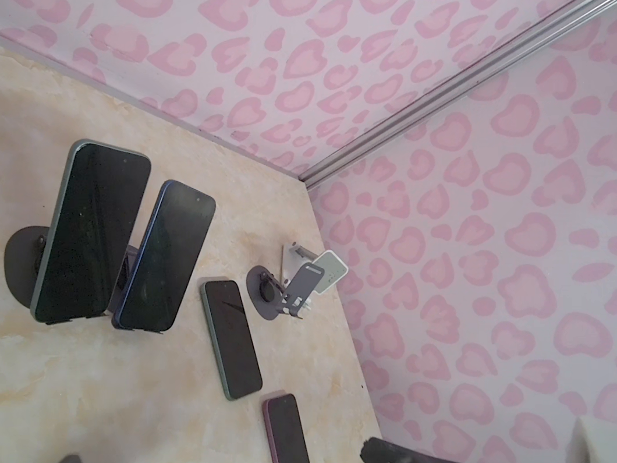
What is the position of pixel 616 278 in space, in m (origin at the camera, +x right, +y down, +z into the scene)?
(0.469, 0.072, 0.702)

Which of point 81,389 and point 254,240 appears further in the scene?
point 254,240

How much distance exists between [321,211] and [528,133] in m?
0.417

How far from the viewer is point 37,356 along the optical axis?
11.70 inches

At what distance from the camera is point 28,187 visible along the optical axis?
0.349m

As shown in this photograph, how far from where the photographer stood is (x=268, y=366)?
0.561 metres

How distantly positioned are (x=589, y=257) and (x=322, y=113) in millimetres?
497

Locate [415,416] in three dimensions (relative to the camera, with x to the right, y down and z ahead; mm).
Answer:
(205, 349, 813)

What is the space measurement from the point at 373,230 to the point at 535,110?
34.3 centimetres

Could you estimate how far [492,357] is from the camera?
0.769 metres

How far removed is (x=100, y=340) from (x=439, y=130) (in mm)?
745

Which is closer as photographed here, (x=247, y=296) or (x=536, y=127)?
(x=247, y=296)

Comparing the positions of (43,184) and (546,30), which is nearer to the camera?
(43,184)

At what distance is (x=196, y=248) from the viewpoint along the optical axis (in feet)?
1.336

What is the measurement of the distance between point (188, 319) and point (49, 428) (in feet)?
0.644

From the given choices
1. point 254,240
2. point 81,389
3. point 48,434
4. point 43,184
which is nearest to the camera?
point 48,434

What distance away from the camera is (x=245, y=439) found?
46.5cm

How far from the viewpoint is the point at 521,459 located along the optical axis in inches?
28.59

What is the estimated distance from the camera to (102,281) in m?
0.319

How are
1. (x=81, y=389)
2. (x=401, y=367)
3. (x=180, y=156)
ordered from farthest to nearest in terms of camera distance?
1. (x=401, y=367)
2. (x=180, y=156)
3. (x=81, y=389)

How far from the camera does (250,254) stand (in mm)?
633

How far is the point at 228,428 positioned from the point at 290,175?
1.925 ft

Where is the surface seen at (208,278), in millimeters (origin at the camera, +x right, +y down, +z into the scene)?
(-142, 61, 524)
